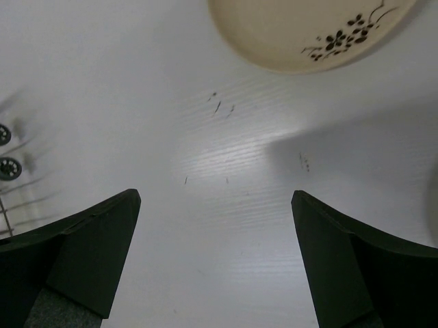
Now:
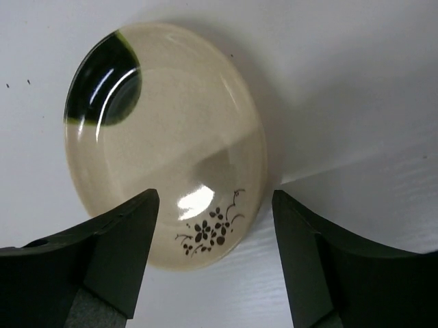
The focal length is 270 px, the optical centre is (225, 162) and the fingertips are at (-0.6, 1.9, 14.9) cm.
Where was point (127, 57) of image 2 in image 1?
out of view
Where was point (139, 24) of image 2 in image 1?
out of view
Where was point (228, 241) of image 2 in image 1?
[371, 37]
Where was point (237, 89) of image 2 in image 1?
out of view
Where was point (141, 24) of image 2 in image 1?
out of view
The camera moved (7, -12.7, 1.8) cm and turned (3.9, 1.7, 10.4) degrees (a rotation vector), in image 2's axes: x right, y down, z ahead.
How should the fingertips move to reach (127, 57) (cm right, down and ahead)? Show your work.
Match in image 1: out of view, so can't triangulate
Depth ≈ 16.3 cm
Right of the camera = (x - centre x) * depth / focal length = (127 - 225) * 16.3 / 270 = -5.9 cm
Down from the camera = (y - centre y) * depth / focal length = (57 - 162) * 16.3 / 270 = -6.3 cm
From the fingertips = (right, down, depth) - fingertips = (-5.9, -6.3, 16.3) - (-0.6, 1.9, 14.9) = (-5.3, -8.2, 1.4) cm
Would the fingertips close on that exact spot? no
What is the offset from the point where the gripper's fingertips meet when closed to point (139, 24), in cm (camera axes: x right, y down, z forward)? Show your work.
Match in image 1: out of view, so can't triangulate
Depth ≈ 15.0 cm
Right of the camera = (x - centre x) * depth / focal length = (139 - 225) * 15.0 / 270 = -4.8 cm
Down from the camera = (y - centre y) * depth / focal length = (24 - 162) * 15.0 / 270 = -7.7 cm
From the fingertips = (right, down, depth) - fingertips = (-4.8, -7.7, 15.0) - (-0.6, 1.9, 14.9) = (-4.2, -9.6, 0.1) cm
Would the fingertips close on that exact spot? no
